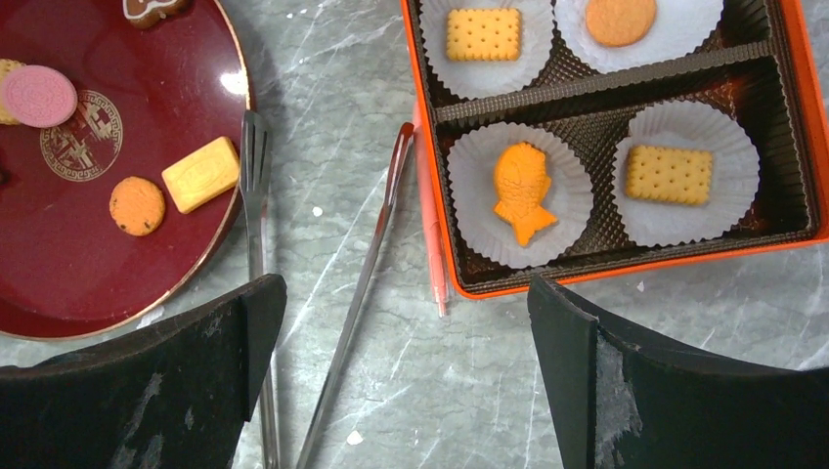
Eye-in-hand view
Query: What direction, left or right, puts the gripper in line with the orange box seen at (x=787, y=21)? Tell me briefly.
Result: The orange box? right.
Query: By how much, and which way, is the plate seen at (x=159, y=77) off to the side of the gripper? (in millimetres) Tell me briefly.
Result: 193mm left, more or less.
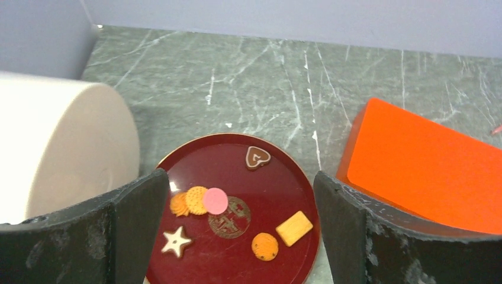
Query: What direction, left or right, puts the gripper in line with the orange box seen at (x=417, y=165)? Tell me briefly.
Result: The orange box? right.
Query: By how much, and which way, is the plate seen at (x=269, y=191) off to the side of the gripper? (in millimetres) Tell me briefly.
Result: 38mm right, more or less.
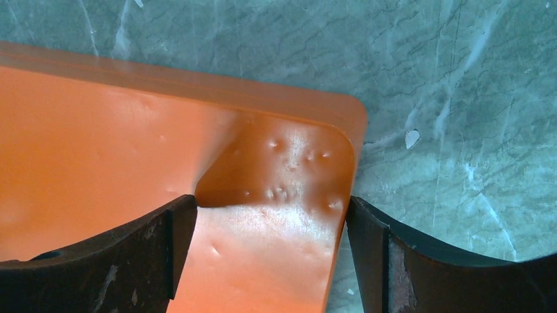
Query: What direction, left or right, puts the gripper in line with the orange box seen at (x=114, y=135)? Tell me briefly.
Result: The orange box? left.
